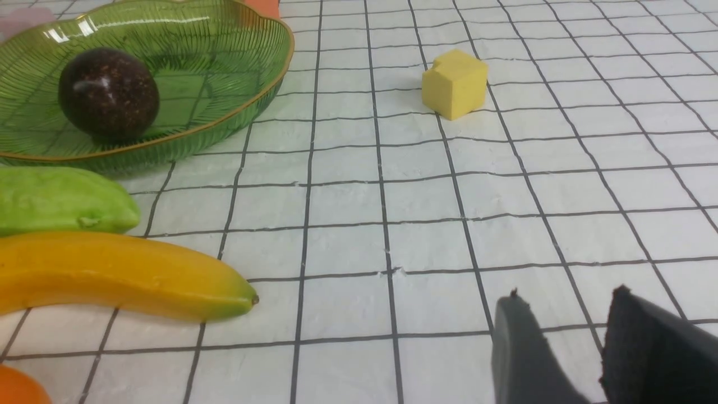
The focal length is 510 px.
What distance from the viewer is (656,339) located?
0.10 meters

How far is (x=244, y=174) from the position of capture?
0.35 metres

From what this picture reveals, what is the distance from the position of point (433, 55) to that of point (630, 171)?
0.21 metres

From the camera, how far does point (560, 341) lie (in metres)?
0.24

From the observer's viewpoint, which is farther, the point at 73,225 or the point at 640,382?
the point at 73,225

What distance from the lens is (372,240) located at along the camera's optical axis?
0.30 meters

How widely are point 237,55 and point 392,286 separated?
30.7cm

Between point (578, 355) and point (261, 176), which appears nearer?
point (578, 355)

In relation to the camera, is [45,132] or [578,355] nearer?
[578,355]

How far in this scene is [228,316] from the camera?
0.835 ft

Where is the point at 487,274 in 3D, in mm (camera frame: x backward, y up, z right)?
(-277, -35, 64)

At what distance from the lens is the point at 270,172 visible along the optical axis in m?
0.35

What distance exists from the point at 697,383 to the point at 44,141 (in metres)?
0.44

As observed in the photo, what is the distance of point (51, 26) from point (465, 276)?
1.420 ft

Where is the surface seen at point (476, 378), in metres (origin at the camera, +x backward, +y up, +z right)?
(-0.235, -0.077, 0.049)

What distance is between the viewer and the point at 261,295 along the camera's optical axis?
0.28 metres

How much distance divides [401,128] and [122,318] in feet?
0.74

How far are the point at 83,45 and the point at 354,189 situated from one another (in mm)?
320

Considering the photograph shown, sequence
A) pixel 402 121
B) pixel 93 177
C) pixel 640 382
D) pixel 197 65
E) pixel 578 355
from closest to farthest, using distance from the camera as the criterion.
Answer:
pixel 640 382, pixel 578 355, pixel 93 177, pixel 402 121, pixel 197 65

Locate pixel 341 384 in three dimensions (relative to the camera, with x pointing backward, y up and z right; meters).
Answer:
(-0.237, -0.081, -0.013)

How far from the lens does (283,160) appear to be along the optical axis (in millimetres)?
363

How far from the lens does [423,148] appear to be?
14.28 inches

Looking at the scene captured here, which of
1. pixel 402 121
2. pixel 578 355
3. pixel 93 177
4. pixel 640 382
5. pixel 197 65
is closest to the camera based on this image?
pixel 640 382
